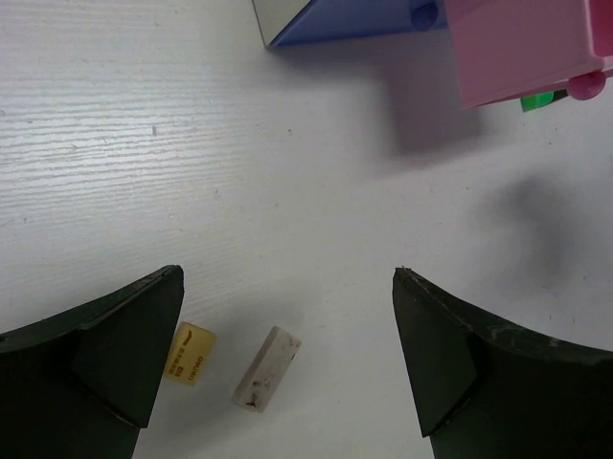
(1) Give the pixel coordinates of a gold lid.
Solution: Can't see any gold lid
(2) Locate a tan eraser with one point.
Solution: x=189, y=353
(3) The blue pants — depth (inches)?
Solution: Not found
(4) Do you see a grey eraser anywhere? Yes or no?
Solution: Yes
